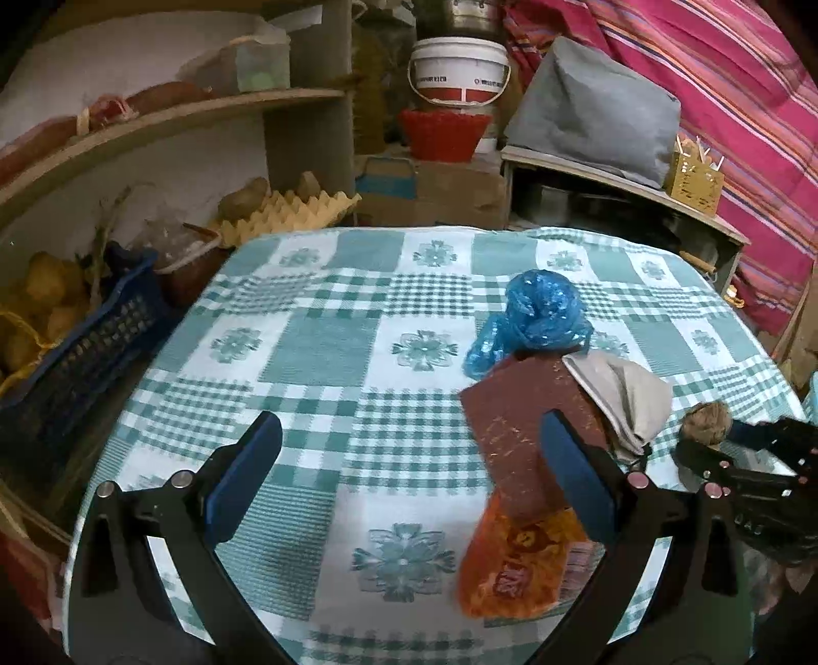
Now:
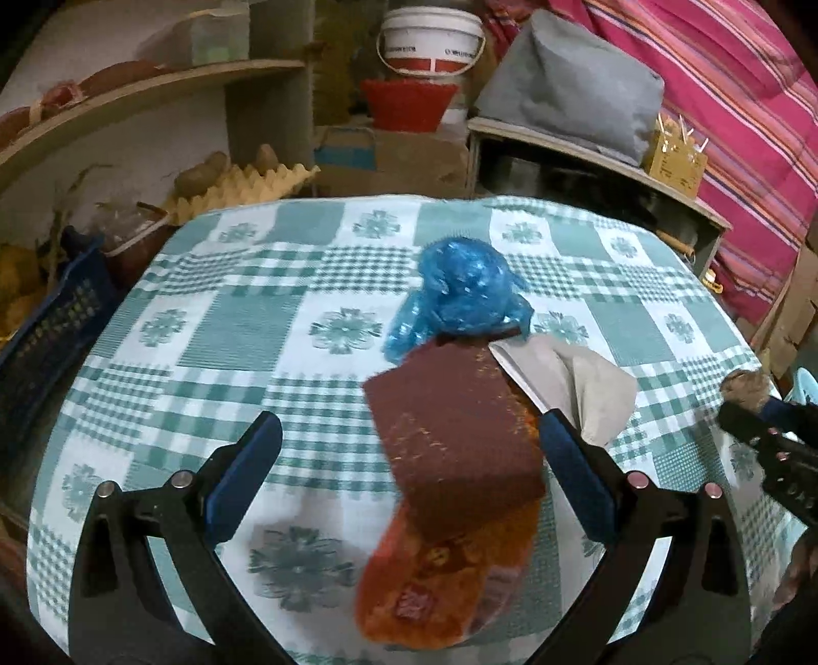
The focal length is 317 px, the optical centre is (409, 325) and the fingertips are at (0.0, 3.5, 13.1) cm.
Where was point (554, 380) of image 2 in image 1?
[609, 387]
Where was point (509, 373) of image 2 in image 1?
[578, 381]
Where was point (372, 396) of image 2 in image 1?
[466, 405]
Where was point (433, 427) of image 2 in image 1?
[523, 426]
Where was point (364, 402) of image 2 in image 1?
[453, 411]
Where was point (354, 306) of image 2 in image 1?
[429, 328]
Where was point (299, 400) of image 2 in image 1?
[391, 411]
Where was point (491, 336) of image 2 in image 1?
[562, 350]
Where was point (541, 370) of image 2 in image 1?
[599, 379]
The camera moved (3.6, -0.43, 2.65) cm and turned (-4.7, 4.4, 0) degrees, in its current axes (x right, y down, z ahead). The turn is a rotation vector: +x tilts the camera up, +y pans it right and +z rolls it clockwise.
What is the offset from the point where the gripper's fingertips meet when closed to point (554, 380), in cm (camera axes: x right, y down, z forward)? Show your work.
Same point in image 1: (609, 387)
Lens distortion: too large to triangulate
Depth ≈ 14.5 cm
Right of the camera ≈ 7.3 cm
Down from the camera ≈ 2.7 cm
Offset = (right, down, depth) - fingertips = (7.3, 2.7, 14.5) - (0.0, 3.5, 13.1) = (7.3, -0.8, 1.4) cm
Would closing now pinch that exact spot? no
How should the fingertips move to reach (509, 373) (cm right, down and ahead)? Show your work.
Same point in image 1: (578, 381)
Lens distortion: too large to triangulate
Depth ≈ 13.8 cm
Right of the camera ≈ 4.6 cm
Down from the camera ≈ 2.2 cm
Offset = (right, down, depth) - fingertips = (4.6, 2.2, 13.8) - (0.0, 3.5, 13.1) = (4.6, -1.3, 0.7) cm
Would closing now pinch that exact spot? maybe
